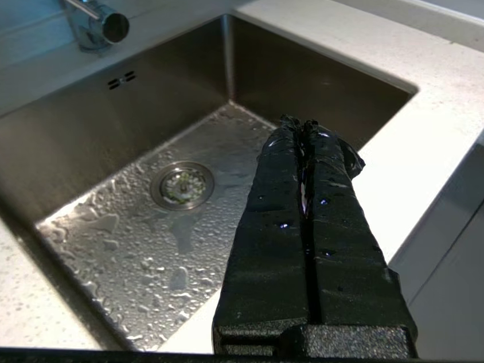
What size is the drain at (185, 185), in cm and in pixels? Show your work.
Actual size ≈ 11.3 cm
Edges: (151, 185), (213, 185)
Size in pixels = 213 − 151 = 62 px
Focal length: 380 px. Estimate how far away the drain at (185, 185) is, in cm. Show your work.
Depth = focal length × actual size / size in pixels = 380 × 11.3 / 62 = 69.3 cm
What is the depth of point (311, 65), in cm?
65.2
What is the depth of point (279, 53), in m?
0.69
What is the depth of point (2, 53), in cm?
55.0
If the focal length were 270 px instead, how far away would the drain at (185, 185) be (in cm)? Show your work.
Depth = focal length × actual size / size in pixels = 270 × 11.3 / 62 = 49.2 cm
